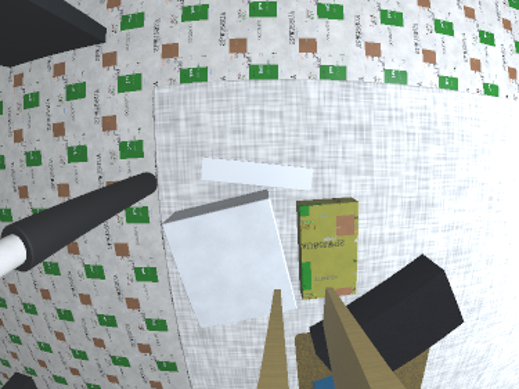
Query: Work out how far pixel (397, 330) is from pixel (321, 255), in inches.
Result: 6.7 inches
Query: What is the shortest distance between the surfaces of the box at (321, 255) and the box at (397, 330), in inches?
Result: 1.3 inches
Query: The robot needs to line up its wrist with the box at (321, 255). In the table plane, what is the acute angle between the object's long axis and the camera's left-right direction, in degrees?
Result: 86 degrees
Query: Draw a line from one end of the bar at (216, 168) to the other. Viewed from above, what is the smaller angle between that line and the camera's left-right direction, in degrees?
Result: 6 degrees
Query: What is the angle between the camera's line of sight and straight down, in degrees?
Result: 11 degrees
